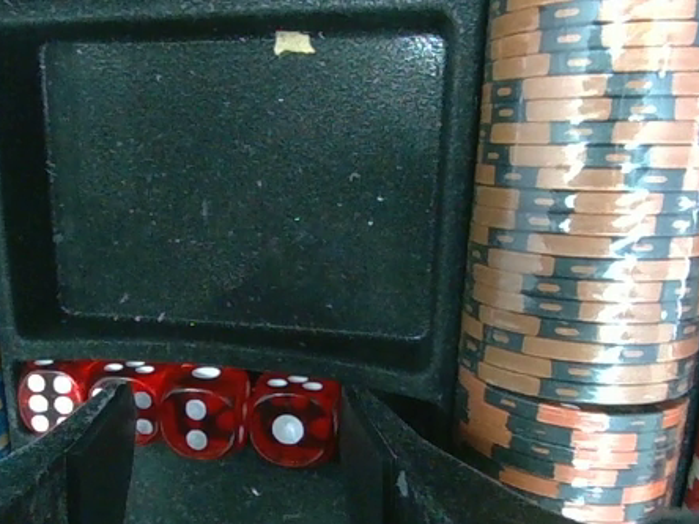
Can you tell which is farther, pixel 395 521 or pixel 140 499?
pixel 140 499

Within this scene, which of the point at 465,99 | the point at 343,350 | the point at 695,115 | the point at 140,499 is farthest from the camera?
the point at 140,499

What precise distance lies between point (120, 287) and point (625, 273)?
0.365 feet

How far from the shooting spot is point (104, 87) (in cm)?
15.3

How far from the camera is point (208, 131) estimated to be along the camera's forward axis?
153 millimetres

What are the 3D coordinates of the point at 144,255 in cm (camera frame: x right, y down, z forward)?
(-4.9, -0.1, 16.0)

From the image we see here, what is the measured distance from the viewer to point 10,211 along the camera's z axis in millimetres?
146

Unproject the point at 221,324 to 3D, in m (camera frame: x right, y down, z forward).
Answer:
(-0.031, 0.015, 0.160)

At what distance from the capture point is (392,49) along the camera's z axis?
0.474ft

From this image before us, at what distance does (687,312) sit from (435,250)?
49 mm

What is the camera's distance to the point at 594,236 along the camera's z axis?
0.358 ft

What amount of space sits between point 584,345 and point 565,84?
4.0 centimetres

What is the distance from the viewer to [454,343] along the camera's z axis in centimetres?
13.5

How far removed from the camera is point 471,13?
12.4 centimetres

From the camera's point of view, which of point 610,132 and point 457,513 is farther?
point 610,132

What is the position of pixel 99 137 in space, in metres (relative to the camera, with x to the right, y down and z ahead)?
(-0.058, -0.029, 0.156)

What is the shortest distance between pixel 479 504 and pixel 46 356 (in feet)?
0.36

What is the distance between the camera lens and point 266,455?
146mm

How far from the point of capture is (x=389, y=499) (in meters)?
0.09

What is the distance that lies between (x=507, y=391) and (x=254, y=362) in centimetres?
5.7

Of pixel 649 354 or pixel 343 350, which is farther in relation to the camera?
pixel 343 350

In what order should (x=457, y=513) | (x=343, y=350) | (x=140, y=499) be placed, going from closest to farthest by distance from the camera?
(x=457, y=513), (x=343, y=350), (x=140, y=499)

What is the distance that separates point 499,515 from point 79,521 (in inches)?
2.38
